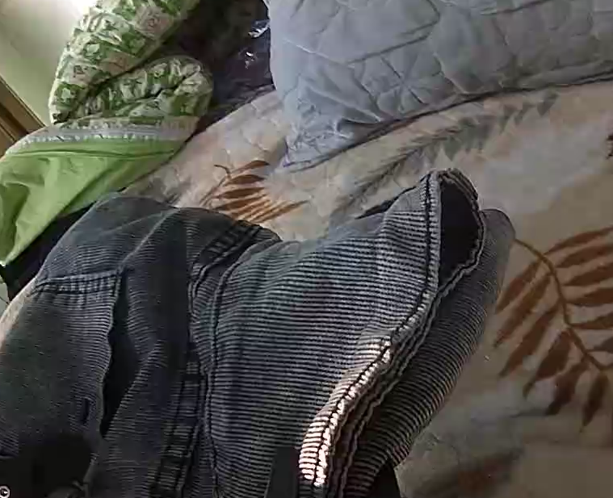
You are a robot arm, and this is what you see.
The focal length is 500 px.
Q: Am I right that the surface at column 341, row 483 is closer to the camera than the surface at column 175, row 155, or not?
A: Yes
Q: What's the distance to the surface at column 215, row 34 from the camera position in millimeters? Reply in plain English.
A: The camera sees the surface at column 215, row 34 at a depth of 711 millimeters.
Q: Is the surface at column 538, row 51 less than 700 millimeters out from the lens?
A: Yes
